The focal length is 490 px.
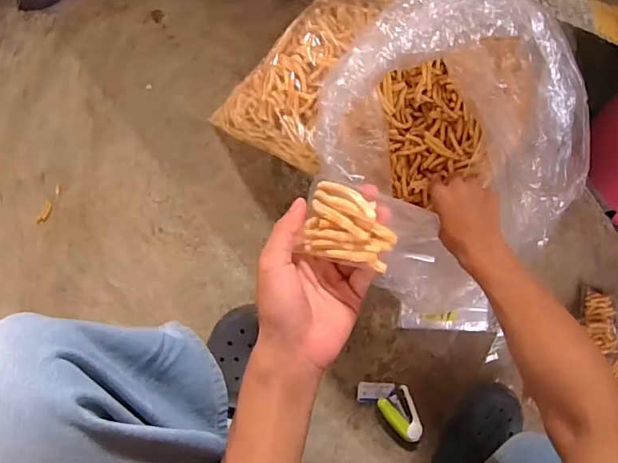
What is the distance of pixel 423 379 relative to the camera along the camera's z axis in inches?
28.23

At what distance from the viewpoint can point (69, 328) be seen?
12.11 inches

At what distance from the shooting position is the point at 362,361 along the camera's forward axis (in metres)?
0.72

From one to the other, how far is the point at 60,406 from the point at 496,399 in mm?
628

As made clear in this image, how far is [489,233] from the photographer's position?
0.51 meters

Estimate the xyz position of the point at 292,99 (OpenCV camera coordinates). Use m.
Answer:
(-0.022, -0.169, 0.619)

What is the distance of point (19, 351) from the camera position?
0.24 metres

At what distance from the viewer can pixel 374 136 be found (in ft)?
1.88

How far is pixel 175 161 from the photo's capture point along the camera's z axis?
0.76m

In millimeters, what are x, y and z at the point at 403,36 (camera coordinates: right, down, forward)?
(97, -199, 470)

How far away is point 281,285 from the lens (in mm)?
363

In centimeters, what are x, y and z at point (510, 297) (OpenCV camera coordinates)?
(19.4, 6.6, 44.5)

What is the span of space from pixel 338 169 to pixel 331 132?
1.65 inches

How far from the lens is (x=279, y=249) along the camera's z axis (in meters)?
0.37
